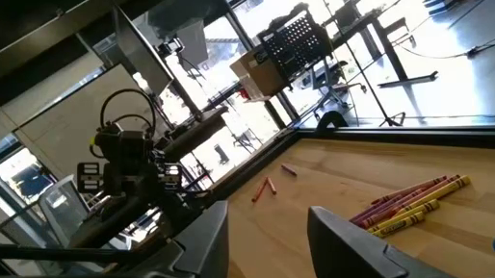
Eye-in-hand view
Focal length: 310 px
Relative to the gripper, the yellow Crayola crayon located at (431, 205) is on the right.
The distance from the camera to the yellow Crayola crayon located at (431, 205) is 0.341 meters.
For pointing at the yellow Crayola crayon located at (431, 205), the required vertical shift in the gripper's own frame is down.
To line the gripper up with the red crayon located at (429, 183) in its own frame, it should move 0.208 meters to the right and 0.096 meters down.
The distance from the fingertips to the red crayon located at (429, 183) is 0.336 meters.
